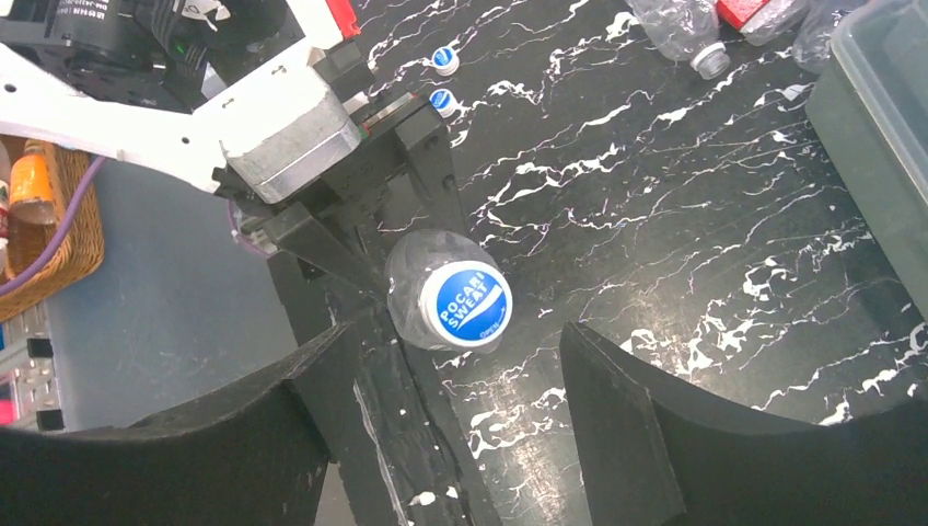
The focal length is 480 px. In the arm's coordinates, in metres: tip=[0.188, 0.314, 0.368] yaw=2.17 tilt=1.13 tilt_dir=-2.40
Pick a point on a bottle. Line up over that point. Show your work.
Bottle: pixel (449, 298)
Where the gripper would land: (466, 331)
Offset right in the image ≈ -0.005 m
Offset up in the image ≈ 0.011 m
Image right, in the arm's axes = (cos(yaw), sin(yaw)) = (cos(2.17), sin(2.17)) = (-0.564, 0.826)
Image up, in the arm's axes = (-sin(yaw), cos(yaw)) = (-0.826, -0.564)
Move = offset right × image right + offset up × image up = -0.005 × (-0.564, 0.826) + 0.011 × (-0.826, -0.564) = (-0.006, -0.010) m
Target = tip + move = (0.188, 0.314) + (-0.006, -0.010) = (0.182, 0.304) m
Length of the move = √((-0.006)² + (-0.010)²) = 0.012 m
Lined up already (within 0.02 m)? 0.012 < 0.02, so yes
